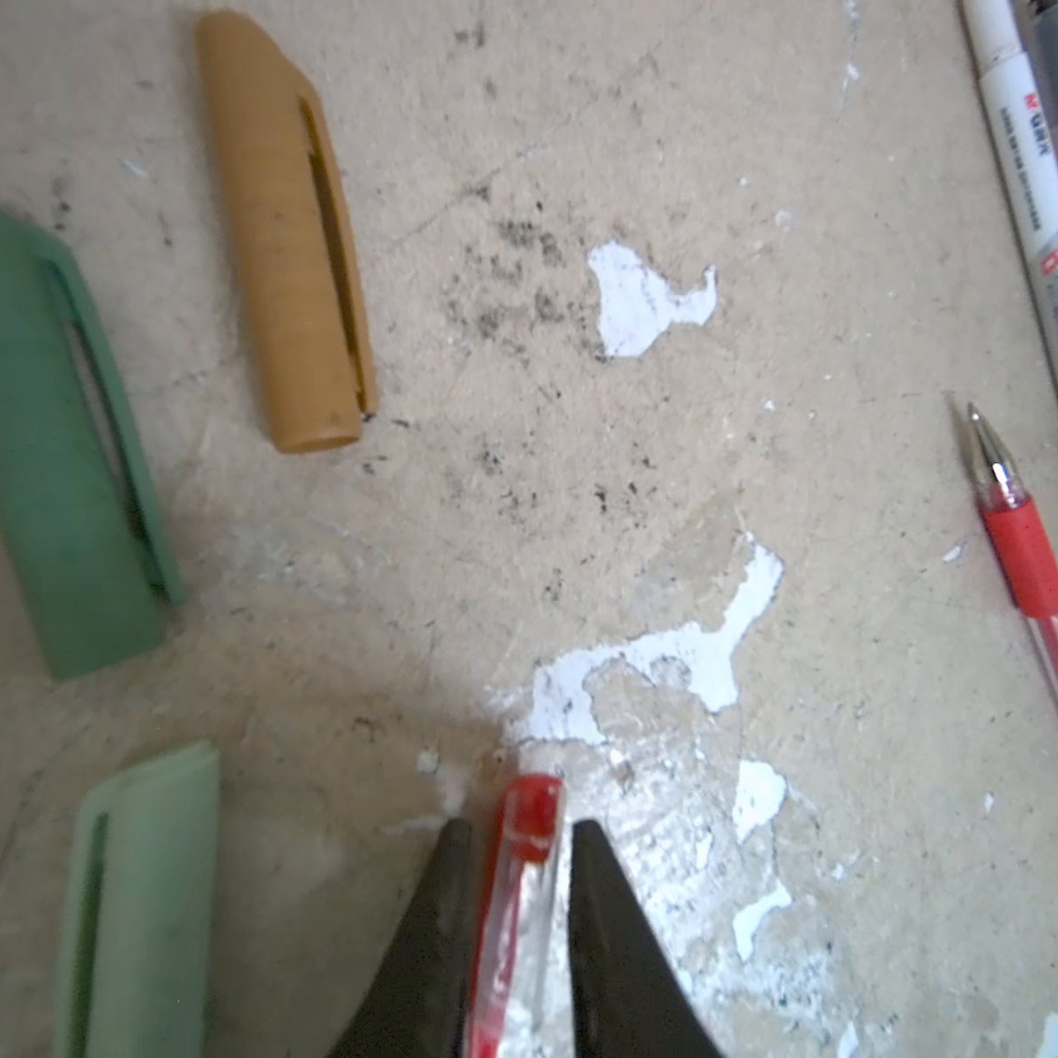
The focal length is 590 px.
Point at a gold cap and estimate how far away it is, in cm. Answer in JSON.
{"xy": [283, 239], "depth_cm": 8.3}
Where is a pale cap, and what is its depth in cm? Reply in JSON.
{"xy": [137, 897], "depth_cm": 7.4}
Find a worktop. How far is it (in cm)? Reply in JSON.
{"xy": [593, 567], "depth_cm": 11.1}
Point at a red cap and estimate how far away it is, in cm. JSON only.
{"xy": [508, 924], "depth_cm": 9.9}
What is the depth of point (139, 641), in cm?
7.6
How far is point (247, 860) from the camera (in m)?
0.088
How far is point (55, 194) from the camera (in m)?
0.083
